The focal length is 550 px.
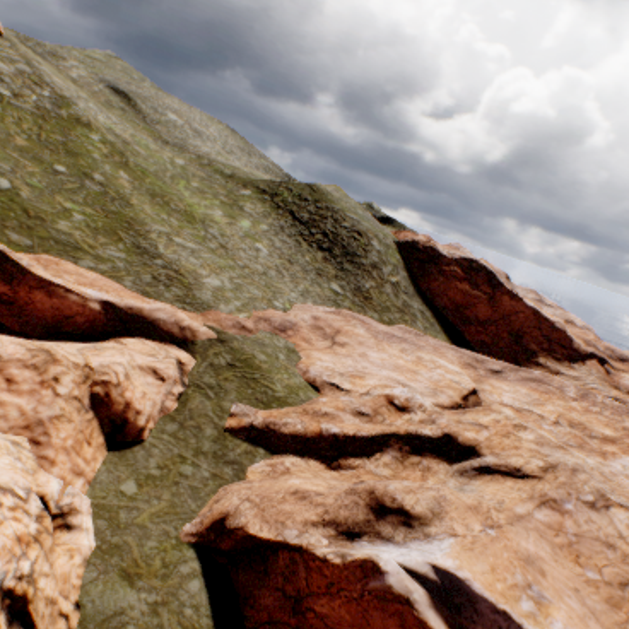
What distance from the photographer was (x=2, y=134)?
39779 millimetres

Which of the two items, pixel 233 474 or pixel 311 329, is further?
pixel 311 329

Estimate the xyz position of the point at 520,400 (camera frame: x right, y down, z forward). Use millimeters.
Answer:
(16036, 6872, 42444)

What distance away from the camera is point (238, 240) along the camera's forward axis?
155 ft

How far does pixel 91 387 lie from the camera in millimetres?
22334

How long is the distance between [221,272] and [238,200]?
694 inches

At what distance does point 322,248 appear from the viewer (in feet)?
176

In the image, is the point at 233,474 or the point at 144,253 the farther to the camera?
the point at 144,253

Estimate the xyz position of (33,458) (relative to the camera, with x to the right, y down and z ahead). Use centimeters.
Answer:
(-991, 511, 1858)

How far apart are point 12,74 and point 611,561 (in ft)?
182

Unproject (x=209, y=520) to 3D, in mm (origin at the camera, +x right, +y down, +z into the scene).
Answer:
(-4171, 8178, 20718)

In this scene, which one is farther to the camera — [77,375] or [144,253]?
[144,253]

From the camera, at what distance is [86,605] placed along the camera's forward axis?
54.0ft

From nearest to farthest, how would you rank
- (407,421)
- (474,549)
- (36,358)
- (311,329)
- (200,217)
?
(474,549) < (36,358) < (407,421) < (311,329) < (200,217)

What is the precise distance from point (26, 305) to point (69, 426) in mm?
7958

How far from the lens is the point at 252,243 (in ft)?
158

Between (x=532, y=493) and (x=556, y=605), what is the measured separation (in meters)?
7.37

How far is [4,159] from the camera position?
36.7m

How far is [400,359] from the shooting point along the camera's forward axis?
1548 inches

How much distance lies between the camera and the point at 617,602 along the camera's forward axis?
829 inches

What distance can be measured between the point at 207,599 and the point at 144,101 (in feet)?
238

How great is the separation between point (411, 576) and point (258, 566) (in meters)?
5.92

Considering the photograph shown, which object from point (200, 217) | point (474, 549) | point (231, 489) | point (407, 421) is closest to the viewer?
point (474, 549)
